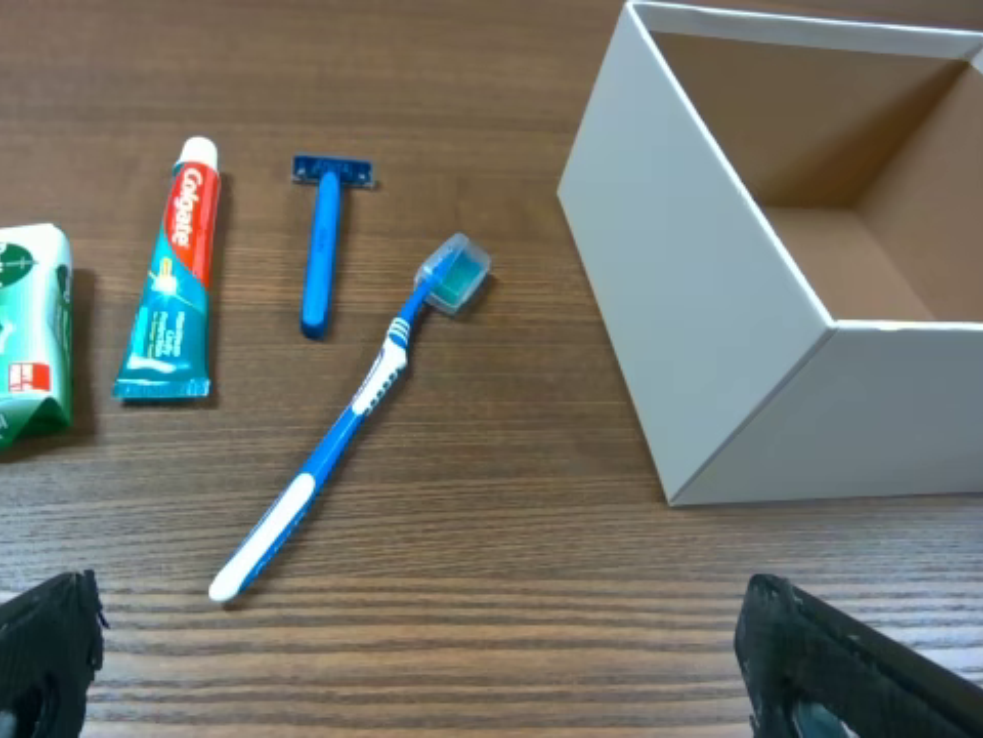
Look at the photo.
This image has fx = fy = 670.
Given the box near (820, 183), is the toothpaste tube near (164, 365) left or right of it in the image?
left

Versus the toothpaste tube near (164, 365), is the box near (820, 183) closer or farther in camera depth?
farther

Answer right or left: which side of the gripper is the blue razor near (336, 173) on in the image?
left

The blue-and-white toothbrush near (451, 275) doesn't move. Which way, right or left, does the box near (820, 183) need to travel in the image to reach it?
left

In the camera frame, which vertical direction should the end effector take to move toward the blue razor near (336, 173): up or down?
up

